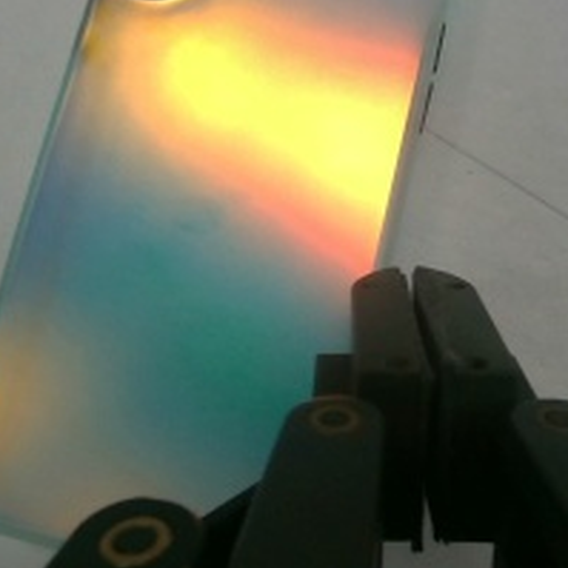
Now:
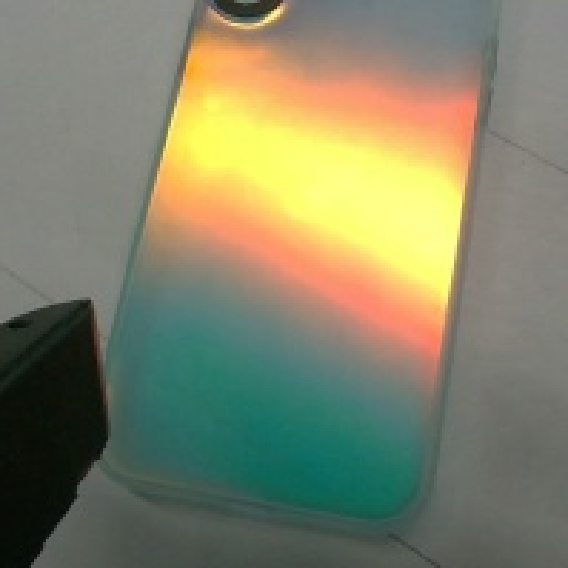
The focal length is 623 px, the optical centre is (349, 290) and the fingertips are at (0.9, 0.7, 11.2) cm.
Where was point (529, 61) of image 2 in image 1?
[484, 48]
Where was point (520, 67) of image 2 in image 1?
[475, 59]
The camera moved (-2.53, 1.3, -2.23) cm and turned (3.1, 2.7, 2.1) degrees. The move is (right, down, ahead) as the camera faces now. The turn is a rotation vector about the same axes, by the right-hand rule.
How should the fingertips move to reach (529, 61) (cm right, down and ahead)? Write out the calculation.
Match in image 1: (484, 48)
Lens distortion: small
With the camera's turn undone = (484, 48) rotated by (-3.1, -2.7, -2.1) degrees = (443, 84)
Parallax in x = 443 - 529 = -86 px
Pixels from centre = 443 - 349 = 94 px
Depth = (focal length × move right - pixels from centre × move ahead) / parallax = (623 × (-2.53) - 94 × (-2.23)) / (-86) = (-1576.19 - (-209.62)) / (-86) = -1366.57 / (-86) = 15.9 cm
Right of the camera = (x - centre x) × depth / focal length = (529 - 349) × 15.9 / 623 = 4.6 cm
Down from the camera = (y - centre y) × depth / focal length = (61 - 290) × 15.9 / 623 = -5.8 cm
From the fingertips = (right, down, depth) - fingertips = (4.6, -5.8, 15.9) - (0.9, 0.7, 11.2) = (3.7, -6.5, 4.7) cm
Between the fingers? no
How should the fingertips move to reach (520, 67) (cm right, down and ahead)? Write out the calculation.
Match in image 1: (475, 59)
Lens distortion: small
With the camera's turn undone = (475, 59) rotated by (-3.1, -2.7, -2.1) degrees = (435, 95)
Parallax in x = 435 - 520 = -85 px
Pixels from centre = 435 - 349 = 86 px
Depth = (focal length × move right - pixels from centre × move ahead) / parallax = (623 × (-2.53) - 86 × (-2.23)) / (-85) = (-1576.19 - (-191.78)) / (-85) = -1384.41 / (-85) = 16.3 cm
Right of the camera = (x - centre x) × depth / focal length = (520 - 349) × 16.3 / 623 = 4.5 cm
Down from the camera = (y - centre y) × depth / focal length = (67 - 290) × 16.3 / 623 = -5.8 cm
From the fingertips = (right, down, depth) - fingertips = (4.5, -5.8, 16.3) - (0.9, 0.7, 11.2) = (3.6, -6.5, 5.1) cm
Between the fingers? no
